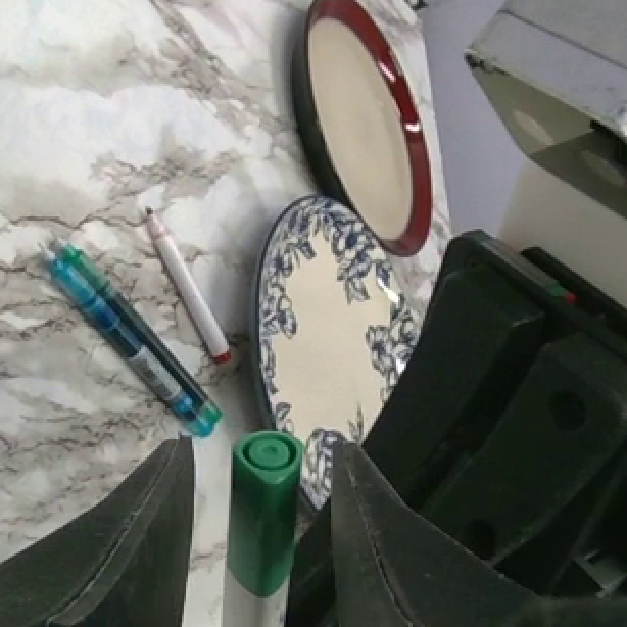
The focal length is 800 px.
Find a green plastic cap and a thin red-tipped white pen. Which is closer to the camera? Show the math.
Green plastic cap: pixel (260, 507), depth: about 13.4 cm
Thin red-tipped white pen: pixel (186, 286), depth: about 39.3 cm
Depths: 13.4 < 39.3
Answer: green plastic cap
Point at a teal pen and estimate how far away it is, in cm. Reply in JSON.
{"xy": [131, 338], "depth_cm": 35.0}
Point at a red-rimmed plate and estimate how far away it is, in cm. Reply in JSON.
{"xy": [364, 119], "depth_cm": 62.5}
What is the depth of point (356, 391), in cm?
52.4
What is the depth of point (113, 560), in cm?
9.0
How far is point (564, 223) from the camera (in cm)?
16.8
